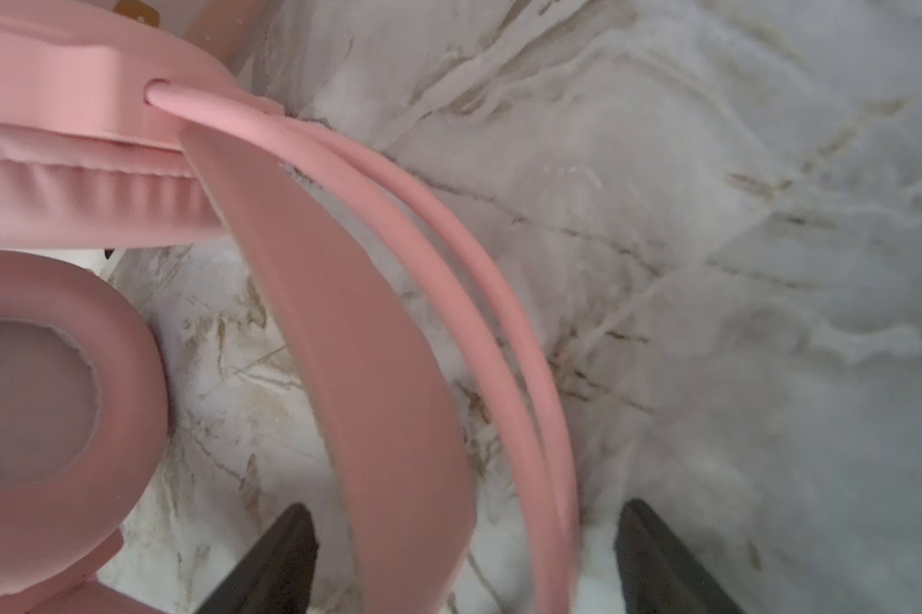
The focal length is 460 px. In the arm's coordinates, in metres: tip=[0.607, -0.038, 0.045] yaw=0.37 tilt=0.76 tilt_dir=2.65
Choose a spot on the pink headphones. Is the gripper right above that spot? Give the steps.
Pink headphones: pixel (22, 120)
Spot straight below the gripper: (505, 491)
Gap right in the picture ~ -0.062 m
Gap up in the picture ~ 0.075 m
Picture right, in the arm's axes = (cos(yaw), sin(yaw)) = (cos(0.37), sin(0.37)) = (0.932, 0.362)
Picture up, in the arm's axes = (-sin(yaw), cos(yaw)) = (-0.362, 0.932)
Move = gap right * picture right + gap up * picture up = -0.062 * (0.932, 0.362) + 0.075 * (-0.362, 0.932) = (-0.085, 0.047) m
New position = tip + move = (0.607, -0.038) + (-0.085, 0.047) = (0.522, 0.009) m
Distance to move = sqrt((-0.085)**2 + 0.047**2) = 0.097 m
Lined up (within 0.02 m)? 0.097 >= 0.02, so no
